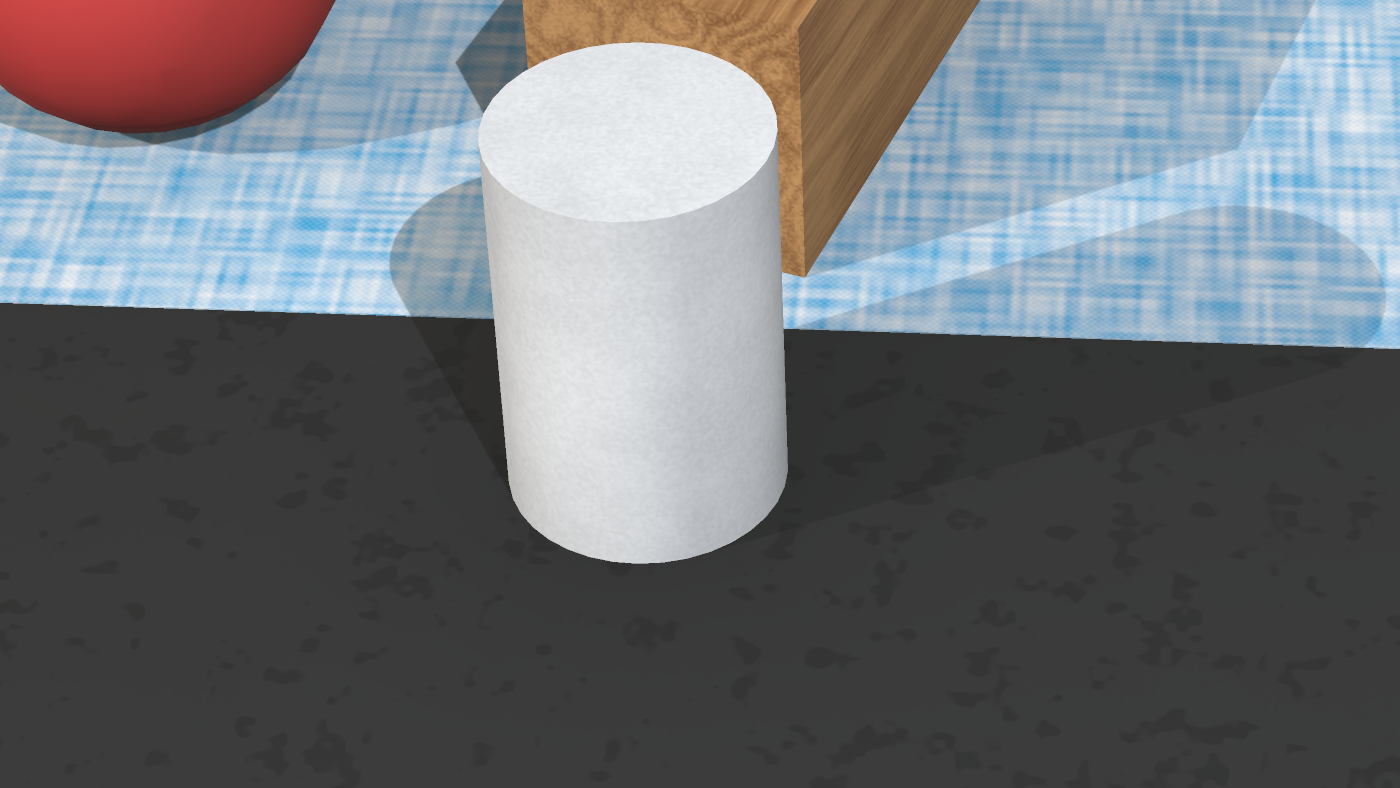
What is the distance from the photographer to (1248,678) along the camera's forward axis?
0.526 meters

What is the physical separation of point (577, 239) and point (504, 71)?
126 millimetres

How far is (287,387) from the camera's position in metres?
0.578

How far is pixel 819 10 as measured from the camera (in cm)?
57.0

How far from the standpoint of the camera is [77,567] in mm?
550

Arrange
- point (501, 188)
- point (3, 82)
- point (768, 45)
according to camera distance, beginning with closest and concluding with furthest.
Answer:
point (501, 188) < point (768, 45) < point (3, 82)

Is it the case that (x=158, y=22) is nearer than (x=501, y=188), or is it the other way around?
(x=501, y=188)

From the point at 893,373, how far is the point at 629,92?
6.8 centimetres

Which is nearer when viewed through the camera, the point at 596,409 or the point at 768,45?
the point at 596,409

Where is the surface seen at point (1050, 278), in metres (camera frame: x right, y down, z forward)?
(0.051, -0.017, 0.589)

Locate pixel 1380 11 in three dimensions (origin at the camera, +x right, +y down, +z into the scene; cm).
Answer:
(10.6, -6.0, 63.7)

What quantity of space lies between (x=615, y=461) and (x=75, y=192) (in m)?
0.121

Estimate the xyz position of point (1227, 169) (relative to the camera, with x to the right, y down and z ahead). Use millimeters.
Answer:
(79, -33, 608)

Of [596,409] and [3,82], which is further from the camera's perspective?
[3,82]

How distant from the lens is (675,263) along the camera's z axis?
0.515m

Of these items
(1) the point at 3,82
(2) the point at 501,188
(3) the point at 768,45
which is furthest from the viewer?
(1) the point at 3,82

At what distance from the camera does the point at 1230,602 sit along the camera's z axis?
0.537 m

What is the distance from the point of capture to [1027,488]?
0.555 metres

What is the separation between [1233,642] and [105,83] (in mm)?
186

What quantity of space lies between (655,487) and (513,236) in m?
0.041

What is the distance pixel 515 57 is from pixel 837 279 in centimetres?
7.5

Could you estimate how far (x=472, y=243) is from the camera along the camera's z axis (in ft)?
1.971

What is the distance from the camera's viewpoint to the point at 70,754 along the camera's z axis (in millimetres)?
523
